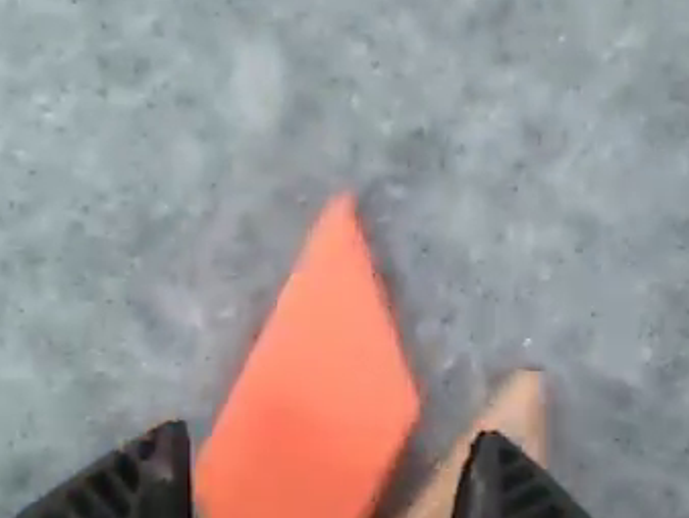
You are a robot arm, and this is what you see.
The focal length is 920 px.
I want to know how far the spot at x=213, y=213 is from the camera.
~15.5 centimeters
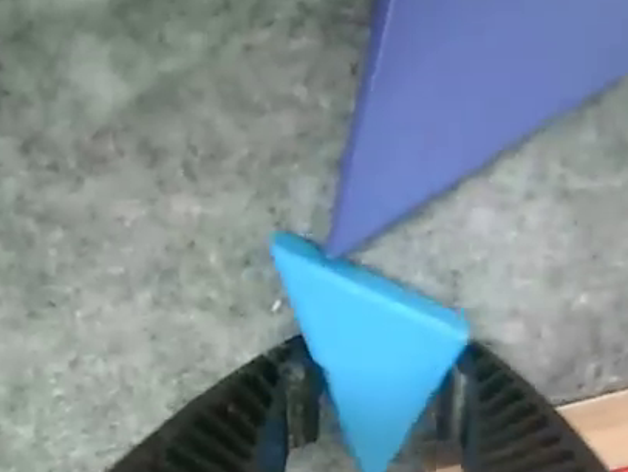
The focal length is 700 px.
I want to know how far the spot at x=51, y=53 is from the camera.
~10.1 centimeters
